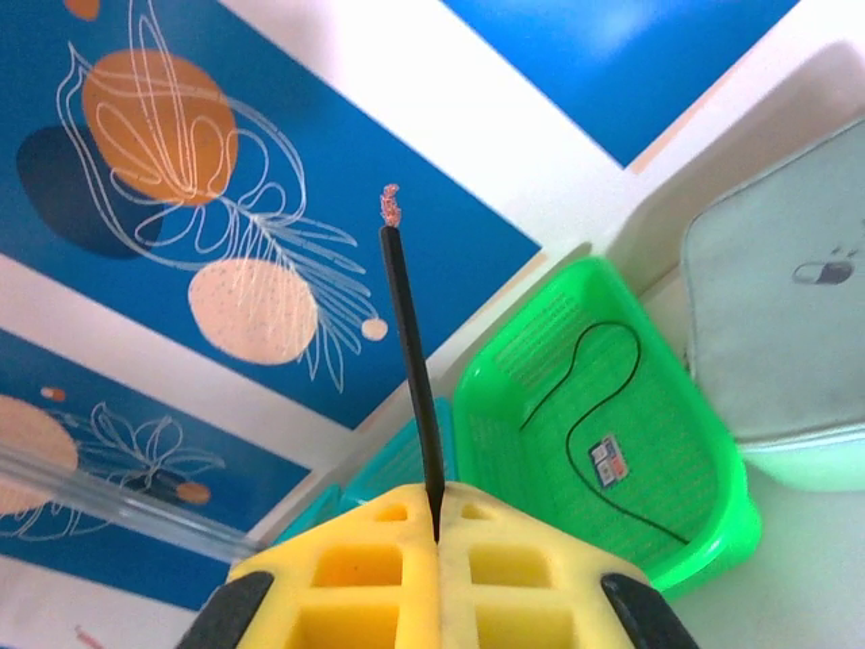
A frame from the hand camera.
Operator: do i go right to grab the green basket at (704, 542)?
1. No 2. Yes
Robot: 2
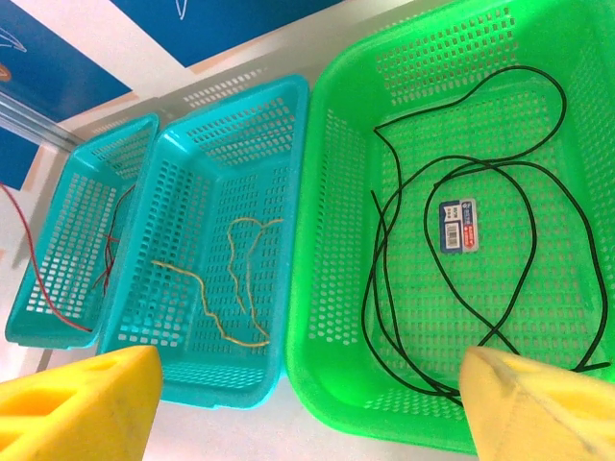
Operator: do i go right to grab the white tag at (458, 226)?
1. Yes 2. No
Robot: 1
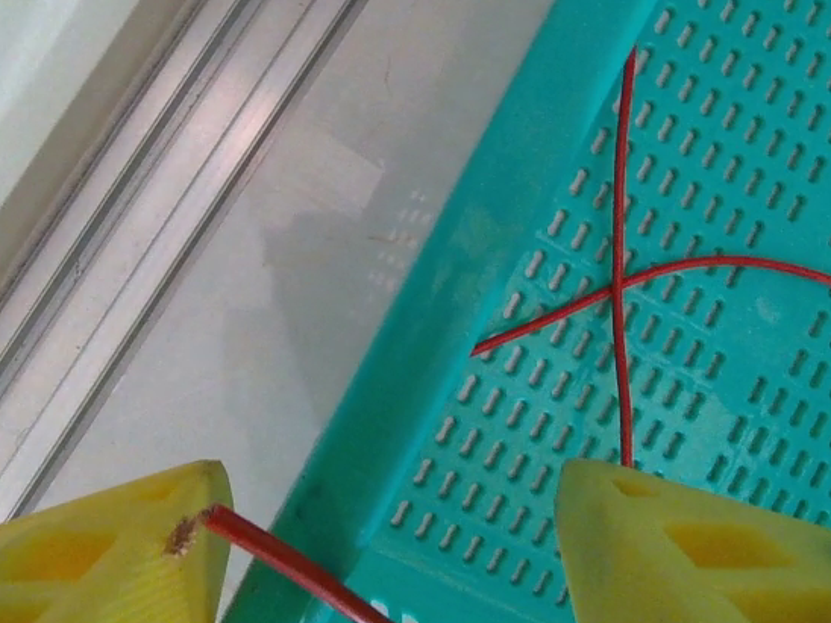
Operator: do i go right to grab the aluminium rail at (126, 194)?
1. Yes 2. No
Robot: 2
